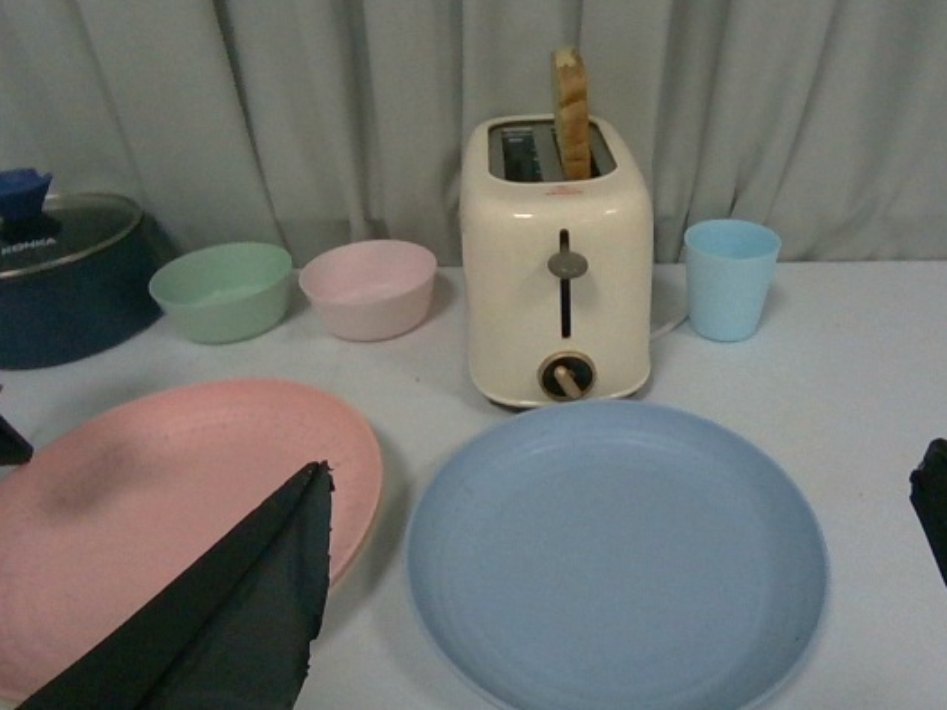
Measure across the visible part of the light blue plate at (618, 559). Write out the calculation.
Real size ~ 22.3 cm
Edge pixels: (407, 565), (827, 565)
Size in the image = 827 - 407 = 420 px
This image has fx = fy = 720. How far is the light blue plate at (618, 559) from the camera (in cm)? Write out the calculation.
Depth = focal length * real size / size in the image = 720 * 22.3 / 420 = 38.2 cm
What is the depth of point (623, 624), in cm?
36.9
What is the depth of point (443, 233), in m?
0.707
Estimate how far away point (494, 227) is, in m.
0.461
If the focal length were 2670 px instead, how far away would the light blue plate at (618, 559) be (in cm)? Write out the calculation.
Depth = focal length * real size / size in the image = 2670 * 22.3 / 420 = 141.8 cm
